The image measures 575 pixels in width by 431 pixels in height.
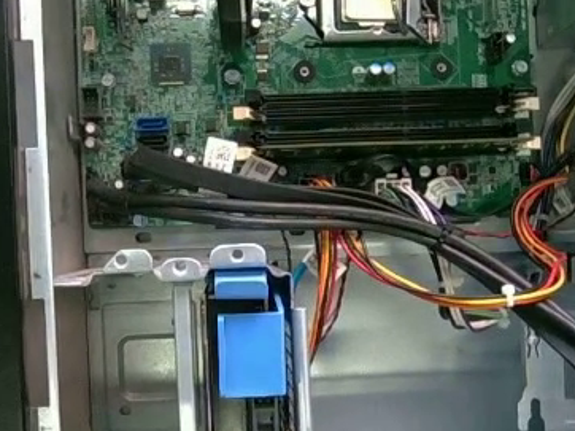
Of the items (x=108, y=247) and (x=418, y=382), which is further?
(x=418, y=382)

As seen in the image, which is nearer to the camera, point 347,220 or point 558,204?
point 347,220

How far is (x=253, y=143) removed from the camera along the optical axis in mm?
319

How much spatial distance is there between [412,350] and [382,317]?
2.6 centimetres

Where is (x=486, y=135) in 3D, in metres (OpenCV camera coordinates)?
(0.105, -0.042, 0.342)

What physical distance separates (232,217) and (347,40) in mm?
132

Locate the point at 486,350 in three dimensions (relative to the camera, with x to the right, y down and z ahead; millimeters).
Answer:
(113, 77, 362)

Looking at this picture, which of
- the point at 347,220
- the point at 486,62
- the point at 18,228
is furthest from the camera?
the point at 486,62

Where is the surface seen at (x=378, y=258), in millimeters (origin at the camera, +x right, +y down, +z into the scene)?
(51, 24, 356)

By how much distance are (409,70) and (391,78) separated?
1.1 cm

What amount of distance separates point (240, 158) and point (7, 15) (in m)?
0.15

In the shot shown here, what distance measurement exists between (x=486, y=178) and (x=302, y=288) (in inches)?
5.12

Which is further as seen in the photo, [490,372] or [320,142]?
[490,372]

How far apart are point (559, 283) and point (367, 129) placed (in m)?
0.12

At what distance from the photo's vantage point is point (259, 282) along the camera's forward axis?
19.2cm

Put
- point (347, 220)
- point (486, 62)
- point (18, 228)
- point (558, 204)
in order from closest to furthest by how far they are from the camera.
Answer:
1. point (18, 228)
2. point (347, 220)
3. point (558, 204)
4. point (486, 62)

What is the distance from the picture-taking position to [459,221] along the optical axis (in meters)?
0.35

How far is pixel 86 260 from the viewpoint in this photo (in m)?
0.33

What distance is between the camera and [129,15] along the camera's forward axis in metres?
0.33

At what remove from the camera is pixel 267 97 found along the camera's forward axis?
330mm

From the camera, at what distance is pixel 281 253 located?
29.1cm

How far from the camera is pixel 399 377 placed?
35.5 centimetres

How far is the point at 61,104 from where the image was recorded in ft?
0.99
